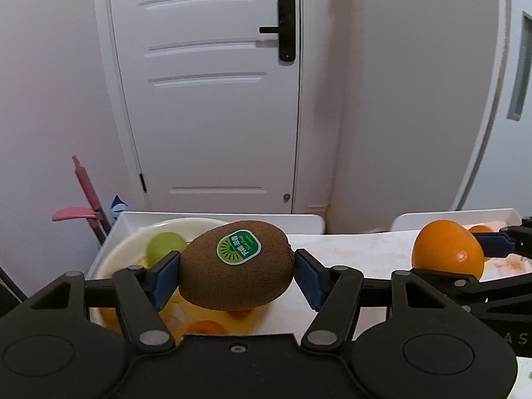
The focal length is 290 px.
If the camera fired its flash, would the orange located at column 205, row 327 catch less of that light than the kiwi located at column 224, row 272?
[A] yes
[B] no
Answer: [A] yes
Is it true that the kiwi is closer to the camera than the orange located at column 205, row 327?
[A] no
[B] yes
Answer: [B] yes
